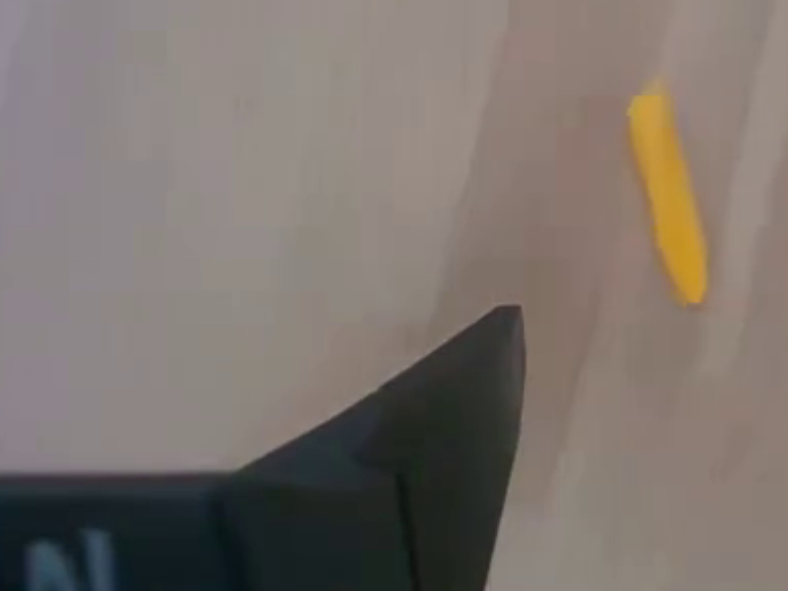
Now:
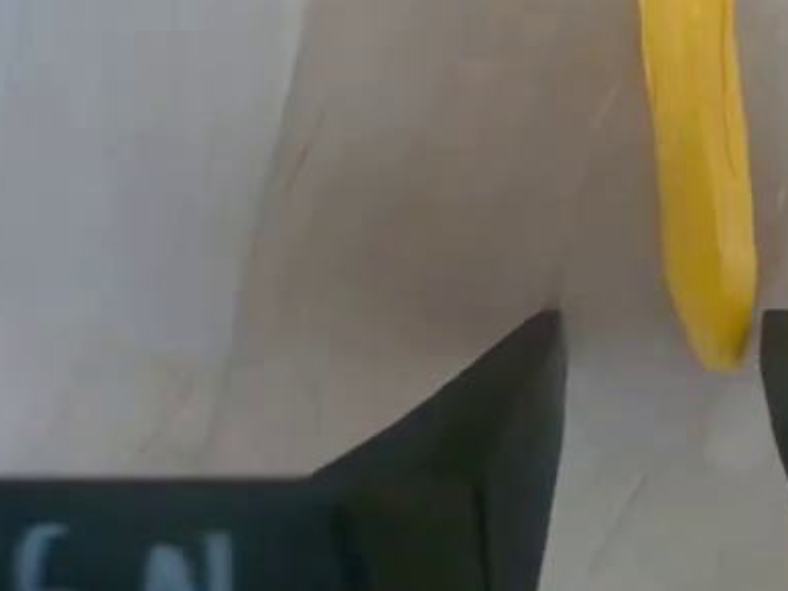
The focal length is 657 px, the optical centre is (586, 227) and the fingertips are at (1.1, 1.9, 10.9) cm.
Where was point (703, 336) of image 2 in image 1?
[682, 281]
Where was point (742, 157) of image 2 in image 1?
[689, 190]
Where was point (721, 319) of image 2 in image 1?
[689, 269]
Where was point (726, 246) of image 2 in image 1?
[689, 230]
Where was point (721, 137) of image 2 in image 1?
[677, 185]
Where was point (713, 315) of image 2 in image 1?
[685, 268]
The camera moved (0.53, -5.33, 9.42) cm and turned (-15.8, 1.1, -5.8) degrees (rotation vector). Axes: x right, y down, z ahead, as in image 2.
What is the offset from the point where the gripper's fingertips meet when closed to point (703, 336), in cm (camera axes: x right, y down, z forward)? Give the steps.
In image 1: (682, 281)
Lens distortion: small
Without the rotation = (682, 281) rotated by (15.8, -1.1, 5.8) degrees = (674, 108)
Disparity in y = 108 - 336 = -228 px
Pixels from centre = 108 - 227 = -119 px
Depth = (focal length * move down - pixels from centre * move ahead) / disparity = (657 * (-5.33) - (-119) * 9.42) / (-228) = (-3501.81 - (-1120.98)) / (-228) = -2380.83 / (-228) = 10.4 cm
Right of the camera = (x - centre x) * depth / focal length = (703 - 586) * 10.4 / 657 = 1.9 cm
Down from the camera = (y - centre y) * depth / focal length = (336 - 227) * 10.4 / 657 = 1.7 cm
Offset = (right, down, depth) - fingertips = (1.9, 1.7, 10.4) - (1.1, 1.9, 10.9) = (0.8, -0.2, -0.5) cm
If I closed now, would that point be between the fingertips? yes
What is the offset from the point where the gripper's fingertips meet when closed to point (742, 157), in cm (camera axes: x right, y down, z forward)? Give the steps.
In image 1: (689, 190)
Lens distortion: small
Without the rotation = (689, 190) rotated by (15.8, -1.1, 5.8) degrees = (694, 12)
Disparity in y = 12 - 157 = -145 px
Pixels from centre = 12 - 227 = -215 px
Depth = (focal length * move down - pixels from centre * move ahead) / disparity = (657 * (-5.33) - (-215) * 9.42) / (-145) = (-3501.81 - (-2025.3)) / (-145) = -1476.51 / (-145) = 10.2 cm
Right of the camera = (x - centre x) * depth / focal length = (742 - 586) * 10.2 / 657 = 2.4 cm
Down from the camera = (y - centre y) * depth / focal length = (157 - 227) * 10.2 / 657 = -1.1 cm
Offset = (right, down, depth) - fingertips = (2.4, -1.1, 10.2) - (1.1, 1.9, 10.9) = (1.3, -3.0, -0.7) cm
If I closed now, would that point be between the fingertips? no
